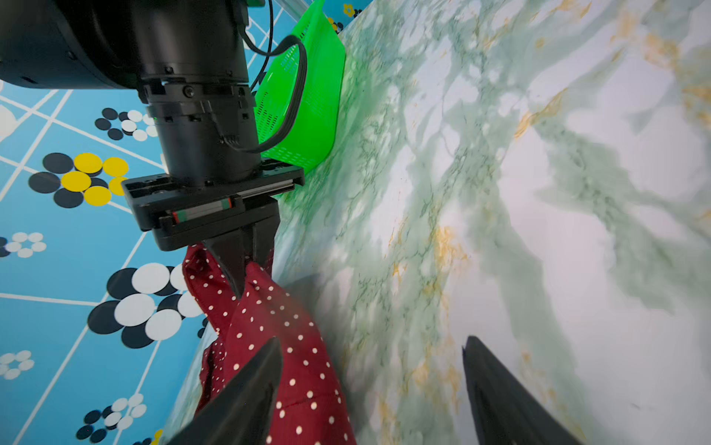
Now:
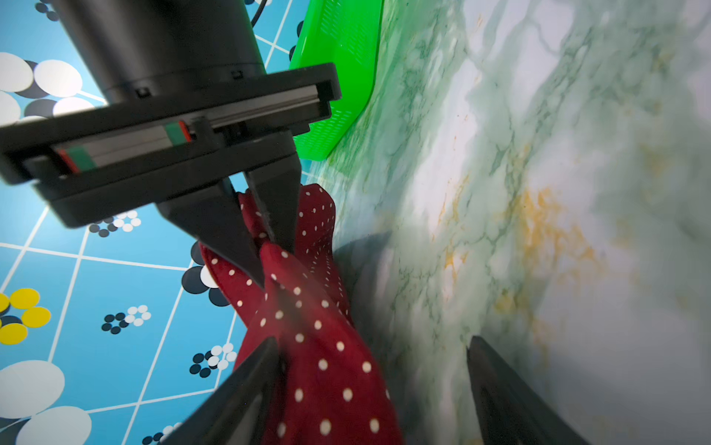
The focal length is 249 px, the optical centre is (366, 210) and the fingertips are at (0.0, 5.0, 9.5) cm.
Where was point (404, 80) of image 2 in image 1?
[361, 145]
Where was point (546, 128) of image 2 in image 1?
[448, 194]
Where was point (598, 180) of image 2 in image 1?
[468, 222]
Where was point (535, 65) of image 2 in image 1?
[443, 159]
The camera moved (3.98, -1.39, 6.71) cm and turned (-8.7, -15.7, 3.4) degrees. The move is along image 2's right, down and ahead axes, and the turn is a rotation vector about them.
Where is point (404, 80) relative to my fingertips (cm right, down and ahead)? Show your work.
Same point in image 1: (361, 145)
Lens distortion: small
Corrected for the turn = (361, 145) rotated by (8.7, 15.7, -3.4) degrees = (427, 98)
Disparity in x = 427 - 404 = 23 px
Pixels from centre = 427 - 366 = 61 px
Depth = (focal length * move right - pixels from centre * move ahead) / disparity = (249 * 3.98 - 61 * 6.71) / 23 = (991.02 - 409.31) / 23 = 581.71 / 23 = 25.3 cm
Right of the camera: about 3.9 cm
Down from the camera: about -12.3 cm
From the fingertips = (right, down, depth) - fingertips = (3.9, -12.3, 25.3) - (0.0, 5.0, 9.5) = (3.9, -17.3, 15.8) cm
Is that point where the fingertips would close? no
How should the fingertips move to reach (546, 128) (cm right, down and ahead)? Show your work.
Same point in image 1: (448, 194)
Lens distortion: small, but non-square pixels can throw off triangulation
Depth by eye: about 11.0 cm
Right of the camera: about 8.0 cm
Down from the camera: about -3.4 cm
From the fingertips = (right, down, depth) - fingertips = (8.0, -3.4, 11.0) - (0.0, 5.0, 9.5) = (8.0, -8.4, 1.5) cm
Is that point where the fingertips would close? no
